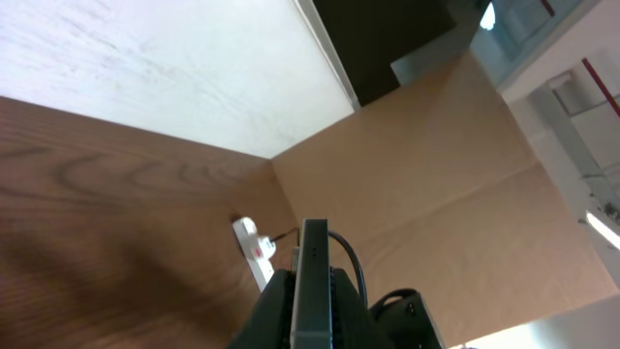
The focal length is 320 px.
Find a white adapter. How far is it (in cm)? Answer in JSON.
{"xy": [257, 245], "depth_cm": 70.6}
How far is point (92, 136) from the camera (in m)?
0.476
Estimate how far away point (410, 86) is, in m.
1.028
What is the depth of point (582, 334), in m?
2.504
